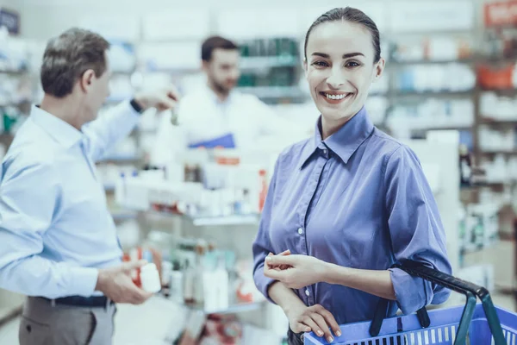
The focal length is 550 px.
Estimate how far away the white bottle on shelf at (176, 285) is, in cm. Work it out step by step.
Opposite edges: (176, 270), (176, 302)
True span ≈ 16.4 cm
Span in pixels = 302 - 270 = 32 px
Depth = focal length * true span / span in pixels = 550 * 16.4 / 32 = 281.9 cm
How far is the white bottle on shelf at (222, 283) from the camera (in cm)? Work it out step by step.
Opposite edges: (219, 255), (223, 310)
True span ≈ 28.6 cm
Span in pixels = sqrt((223 - 219)^2 + (310 - 255)^2) = 55 px
Depth = focal length * true span / span in pixels = 550 * 28.6 / 55 = 286.0 cm
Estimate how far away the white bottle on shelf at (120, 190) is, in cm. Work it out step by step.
Opposite edges: (119, 172), (120, 205)
True span ≈ 20.0 cm
Span in pixels = sqrt((120 - 119)^2 + (205 - 172)^2) = 33 px
Depth = focal length * true span / span in pixels = 550 * 20.0 / 33 = 333.3 cm
